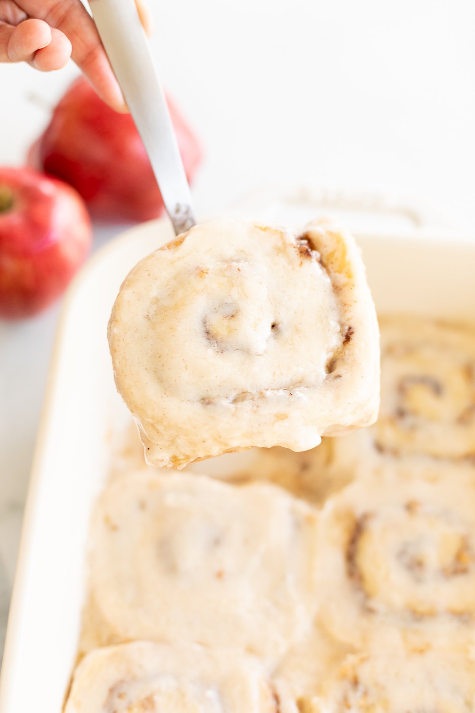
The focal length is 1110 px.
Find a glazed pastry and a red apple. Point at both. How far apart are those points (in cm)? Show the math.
Glazed pastry: pixel (245, 340), depth ≈ 34.5 cm
Red apple: pixel (107, 155), depth ≈ 54.6 cm
Offset in the image plane ≈ 11.5 cm
Depth offset = 54.6 - 34.5 = 20.1 cm
Straight-line distance = √(offset in the image plane² + depth offset²) = √(11.5² + 20.1²) = 23.2 cm
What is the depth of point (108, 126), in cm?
54.3
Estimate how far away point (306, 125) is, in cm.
61.8
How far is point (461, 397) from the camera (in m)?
0.483
